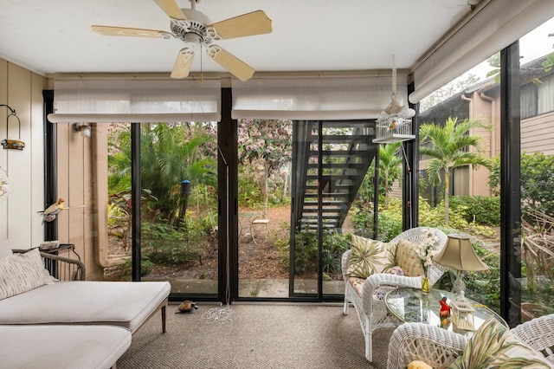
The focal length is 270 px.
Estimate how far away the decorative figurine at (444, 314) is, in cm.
156.0
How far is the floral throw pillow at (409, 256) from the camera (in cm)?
237.1
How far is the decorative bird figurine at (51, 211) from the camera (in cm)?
284.7
